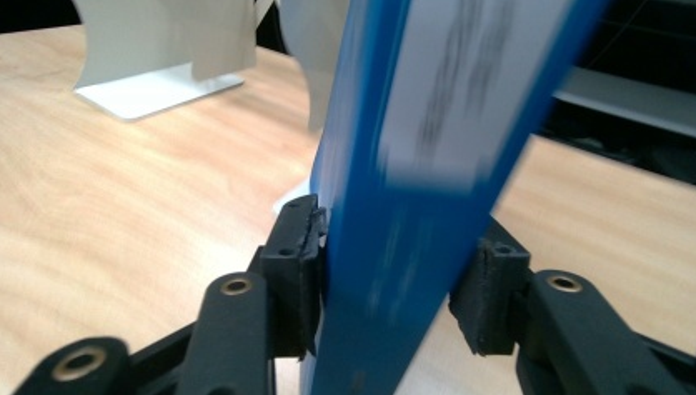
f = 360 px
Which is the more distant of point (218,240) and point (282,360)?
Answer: Point (218,240) is deeper.
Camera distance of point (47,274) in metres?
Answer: I'd say 0.180 m.
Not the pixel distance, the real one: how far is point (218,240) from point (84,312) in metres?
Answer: Best guess: 0.070 m.
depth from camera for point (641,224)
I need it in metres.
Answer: 0.261 m.
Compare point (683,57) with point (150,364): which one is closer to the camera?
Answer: The closer one is point (150,364).
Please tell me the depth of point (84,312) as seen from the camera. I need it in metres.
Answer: About 0.166 m from the camera.
